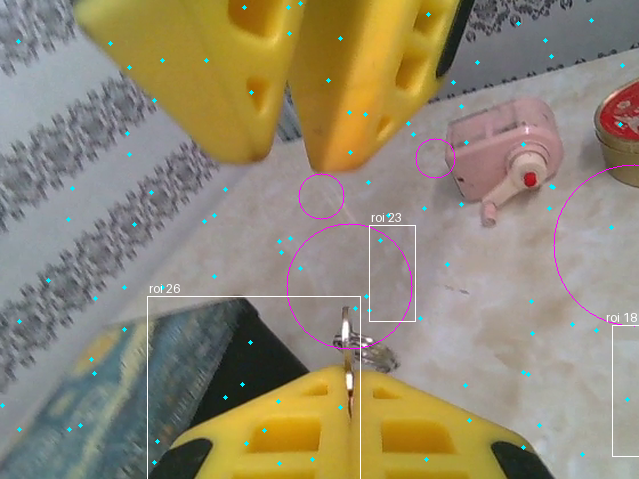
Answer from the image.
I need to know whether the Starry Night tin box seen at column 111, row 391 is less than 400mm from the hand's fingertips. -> yes
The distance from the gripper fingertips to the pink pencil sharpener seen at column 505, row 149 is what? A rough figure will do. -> 303mm
